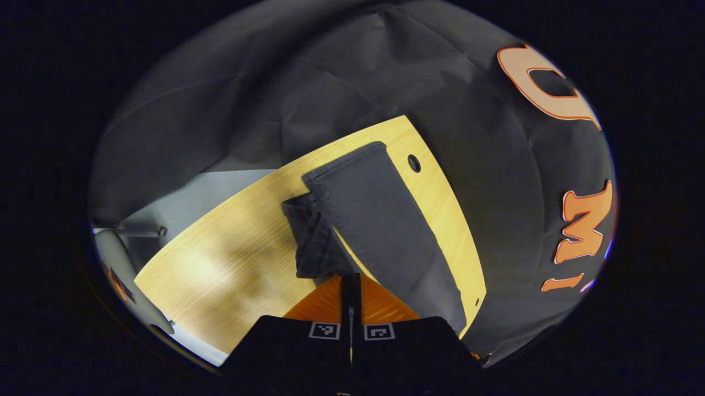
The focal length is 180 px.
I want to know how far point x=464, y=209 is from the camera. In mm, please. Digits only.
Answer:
557
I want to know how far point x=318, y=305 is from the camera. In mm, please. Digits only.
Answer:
85
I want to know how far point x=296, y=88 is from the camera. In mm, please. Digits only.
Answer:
481
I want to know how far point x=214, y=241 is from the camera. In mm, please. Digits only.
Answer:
147
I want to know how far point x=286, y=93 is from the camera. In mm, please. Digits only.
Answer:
495
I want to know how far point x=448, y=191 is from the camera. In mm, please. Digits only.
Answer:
522
